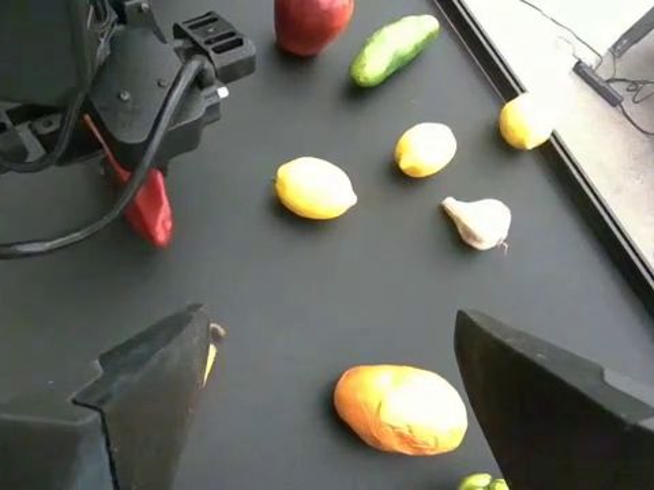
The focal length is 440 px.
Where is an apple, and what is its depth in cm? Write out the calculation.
Location: (311, 21)
Opposite edges: (275, 28), (345, 28)
Size in the image = 345 - 275 = 70 px
True size ≈ 7.2 cm
Distance from the camera = focal length × true size / size in the image = 440 × 7.2 / 70 = 45.3 cm
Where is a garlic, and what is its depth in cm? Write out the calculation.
Location: (480, 217)
Opposite edges: (456, 223), (510, 225)
Size in the image = √((510 - 456)² + (225 - 223)²) = 54 px
True size ≈ 4.8 cm
Distance from the camera = focal length × true size / size in the image = 440 × 4.8 / 54 = 39.1 cm
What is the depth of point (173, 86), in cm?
21.2
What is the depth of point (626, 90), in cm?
228.3
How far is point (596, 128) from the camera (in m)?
2.078
